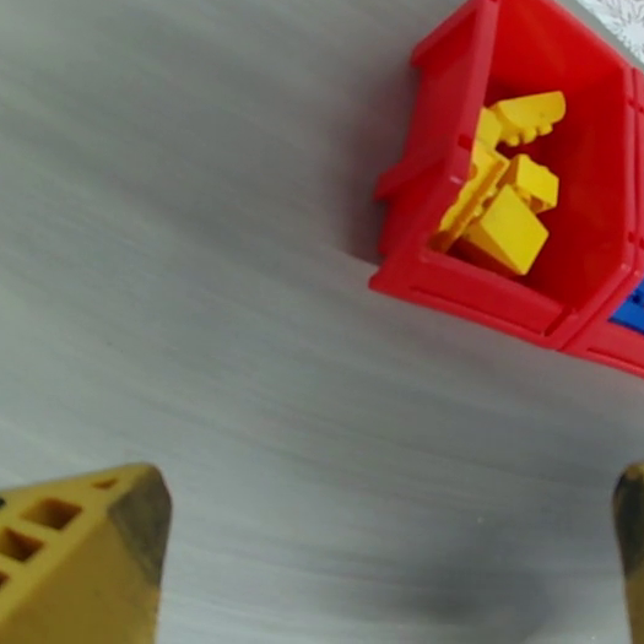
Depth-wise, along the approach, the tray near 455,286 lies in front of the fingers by 14.8 centimeters.
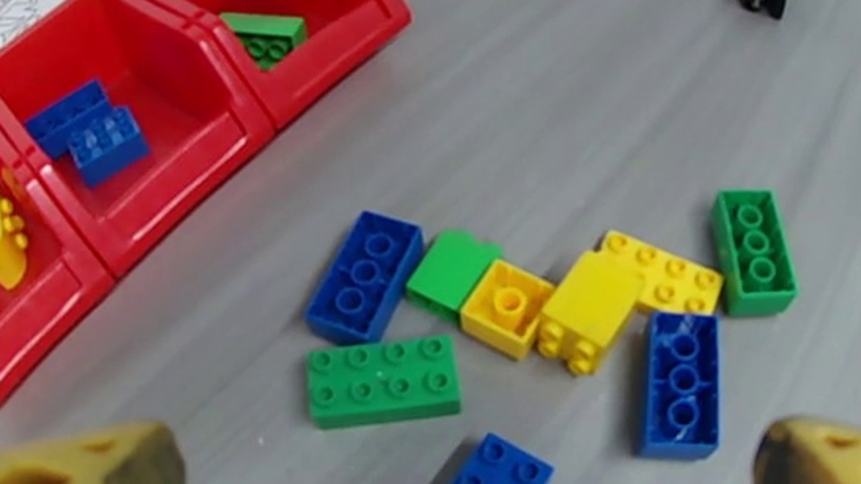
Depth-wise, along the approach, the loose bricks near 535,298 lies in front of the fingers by 17.4 centimeters.
